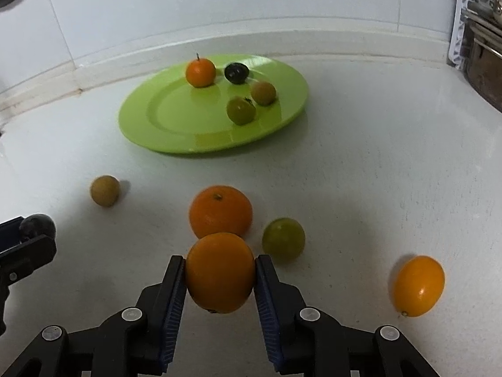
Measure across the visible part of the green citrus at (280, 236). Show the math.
Physical span ≈ 2.7 cm
Edges: (268, 224), (299, 256)
Apparent span = √((299 - 268)² + (256 - 224)²) = 45 px
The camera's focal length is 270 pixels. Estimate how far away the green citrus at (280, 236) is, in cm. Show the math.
Depth = focal length × physical span / apparent span = 270 × 2.7 / 45 = 16.2 cm
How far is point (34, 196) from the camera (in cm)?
25.1
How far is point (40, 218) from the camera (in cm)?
14.7
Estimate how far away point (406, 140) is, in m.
0.222
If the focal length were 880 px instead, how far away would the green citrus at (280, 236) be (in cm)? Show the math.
Depth = focal length × physical span / apparent span = 880 × 2.7 / 45 = 52.8 cm
